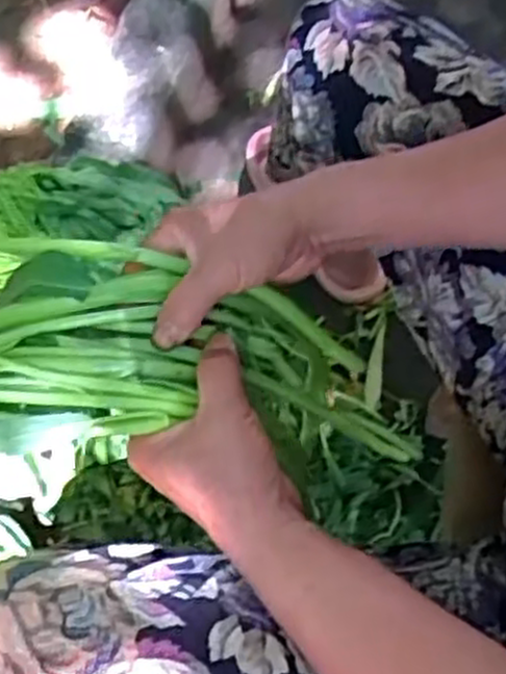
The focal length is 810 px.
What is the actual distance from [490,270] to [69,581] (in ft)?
0.919

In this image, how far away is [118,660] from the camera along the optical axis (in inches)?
14.54

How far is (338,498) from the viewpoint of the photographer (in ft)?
2.660

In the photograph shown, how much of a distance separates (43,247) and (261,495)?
0.601 feet

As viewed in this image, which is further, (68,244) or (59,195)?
(59,195)

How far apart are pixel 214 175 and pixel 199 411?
0.575 m

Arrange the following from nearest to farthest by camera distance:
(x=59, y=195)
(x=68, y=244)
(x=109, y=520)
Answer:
(x=68, y=244), (x=59, y=195), (x=109, y=520)

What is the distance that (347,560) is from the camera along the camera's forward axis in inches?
15.36

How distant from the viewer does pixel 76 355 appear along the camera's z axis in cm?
42.7

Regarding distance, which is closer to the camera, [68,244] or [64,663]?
[64,663]

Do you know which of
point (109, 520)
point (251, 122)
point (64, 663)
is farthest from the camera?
point (251, 122)

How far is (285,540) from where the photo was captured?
0.390 m

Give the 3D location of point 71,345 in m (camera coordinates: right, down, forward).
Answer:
(-0.096, 0.004, 0.431)

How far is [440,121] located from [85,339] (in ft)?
0.778

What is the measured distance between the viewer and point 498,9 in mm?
1045

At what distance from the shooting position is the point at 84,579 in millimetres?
392

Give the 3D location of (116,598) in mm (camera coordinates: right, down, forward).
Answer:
(-62, 117, 384)

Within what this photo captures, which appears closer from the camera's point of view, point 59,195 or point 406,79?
point 406,79

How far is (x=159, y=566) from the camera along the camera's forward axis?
0.409 meters

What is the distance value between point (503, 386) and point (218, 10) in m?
0.640

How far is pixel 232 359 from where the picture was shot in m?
0.428

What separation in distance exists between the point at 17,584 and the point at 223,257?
7.22 inches

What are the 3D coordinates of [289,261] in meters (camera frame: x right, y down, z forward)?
(0.020, -0.042, 0.445)
